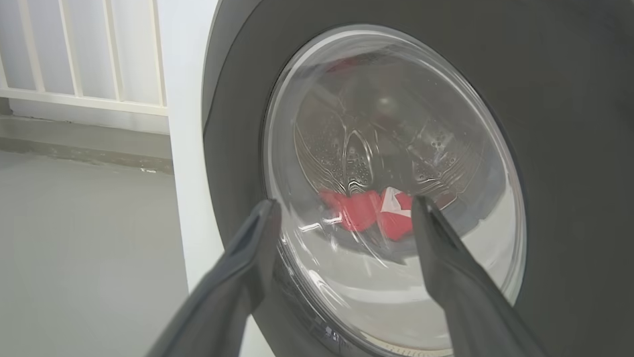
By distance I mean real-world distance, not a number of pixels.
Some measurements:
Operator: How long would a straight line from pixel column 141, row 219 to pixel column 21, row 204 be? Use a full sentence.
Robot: From pixel column 141, row 219 to pixel column 21, row 204 it is 0.413 metres.
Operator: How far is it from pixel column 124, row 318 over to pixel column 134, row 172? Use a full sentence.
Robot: The distance of pixel column 124, row 318 from pixel column 134, row 172 is about 0.769 metres.
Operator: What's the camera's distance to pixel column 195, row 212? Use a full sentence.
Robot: From the viewpoint of this photo, pixel column 195, row 212 is 0.494 metres away.
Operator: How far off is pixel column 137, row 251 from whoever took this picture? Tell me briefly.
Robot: The depth of pixel column 137, row 251 is 0.966 metres.
